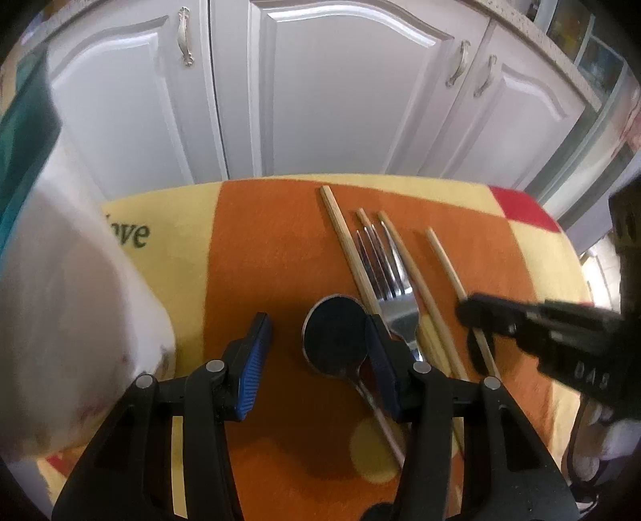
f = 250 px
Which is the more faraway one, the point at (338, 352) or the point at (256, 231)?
The point at (256, 231).
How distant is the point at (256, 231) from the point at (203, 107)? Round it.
14 inches.
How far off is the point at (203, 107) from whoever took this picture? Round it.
13 inches.
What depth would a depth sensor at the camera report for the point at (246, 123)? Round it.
15 inches.
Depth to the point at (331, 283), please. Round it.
6 inches.
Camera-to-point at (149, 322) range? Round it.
3 inches.
